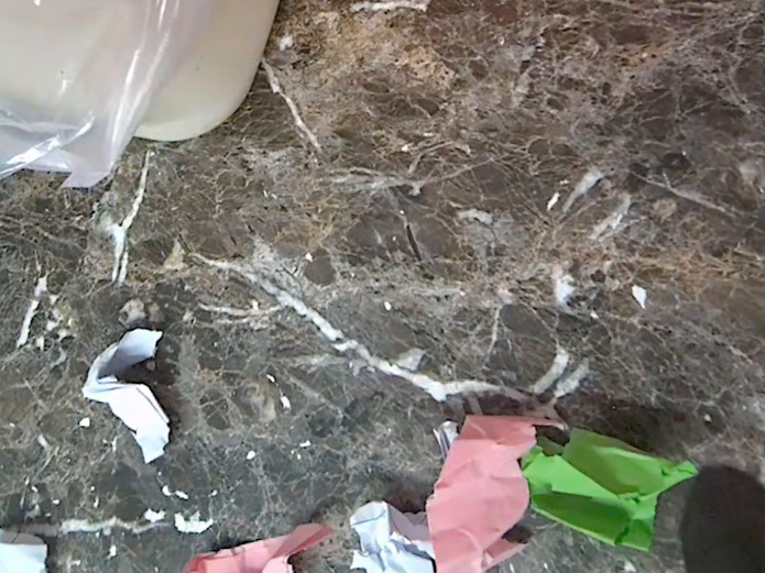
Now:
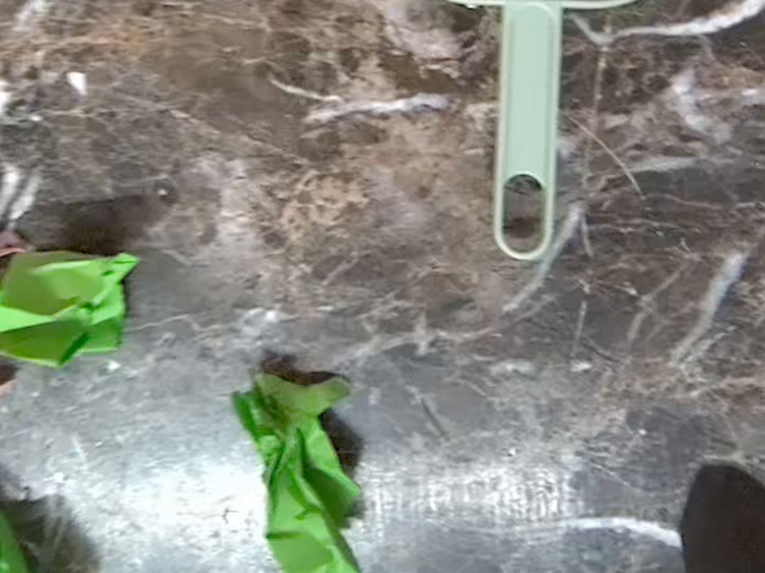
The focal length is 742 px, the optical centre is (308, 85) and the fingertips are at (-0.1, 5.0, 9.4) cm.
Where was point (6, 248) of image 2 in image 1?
[545, 419]
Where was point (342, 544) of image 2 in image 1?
out of view
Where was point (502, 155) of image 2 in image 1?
out of view
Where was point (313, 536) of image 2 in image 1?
out of view
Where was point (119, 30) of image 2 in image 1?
[687, 262]
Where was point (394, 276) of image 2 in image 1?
out of view
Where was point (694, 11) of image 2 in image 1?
out of view
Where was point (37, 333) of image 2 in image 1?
[595, 508]
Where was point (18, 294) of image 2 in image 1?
[583, 464]
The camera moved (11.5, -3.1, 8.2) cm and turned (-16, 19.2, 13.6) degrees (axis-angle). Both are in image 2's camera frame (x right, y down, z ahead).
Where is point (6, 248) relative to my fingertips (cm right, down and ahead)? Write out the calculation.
Match in image 1: (545, 419)
Lens distortion: small
With the camera's turn undone = (545, 419) rotated by (16, -19.2, -13.6) degrees = (322, 153)
Parallax in x = 322 - 6 = 316 px
Pixels from centre = 322 - 308 = 14 px
Depth = (focal length · move right - pixels from centre · move ahead) / parallax = (742 · 11.5 - 14 · 8.2) / 316 = (8533 - 114.8) / 316 = 8418.2 / 316 = 26.6 cm
Right of the camera ≈ -10.8 cm
Down from the camera ≈ 5.4 cm
From the fingertips = (right, down, depth) - fingertips = (-10.8, 5.4, 26.6) - (-0.1, 5.0, 9.4) = (-10.7, 0.4, 17.2) cm
Would the fingertips close on that exact spot? no
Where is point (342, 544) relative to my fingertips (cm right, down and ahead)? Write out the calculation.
Match in image 1: out of view, so can't triangulate
Depth ≈ 24.0 cm
Right of the camera ≈ 1.1 cm
Down from the camera ≈ 13.9 cm
From the fingertips = (right, down, depth) - fingertips = (1.1, 13.9, 24.0) - (-0.1, 5.0, 9.4) = (1.2, 8.9, 14.6) cm
Would the fingertips close on that exact spot? no
